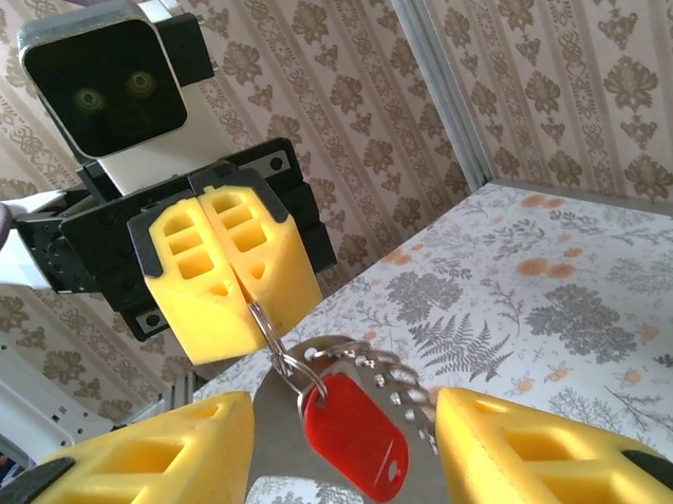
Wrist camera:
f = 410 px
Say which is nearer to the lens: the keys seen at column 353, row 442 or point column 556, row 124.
The keys seen at column 353, row 442
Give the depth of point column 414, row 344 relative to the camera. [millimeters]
562 millimeters
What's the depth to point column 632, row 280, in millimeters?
465 millimeters
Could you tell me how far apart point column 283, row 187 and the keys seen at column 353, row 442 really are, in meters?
0.120 meters
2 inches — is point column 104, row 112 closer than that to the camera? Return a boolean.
False
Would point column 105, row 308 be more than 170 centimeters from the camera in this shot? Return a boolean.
False
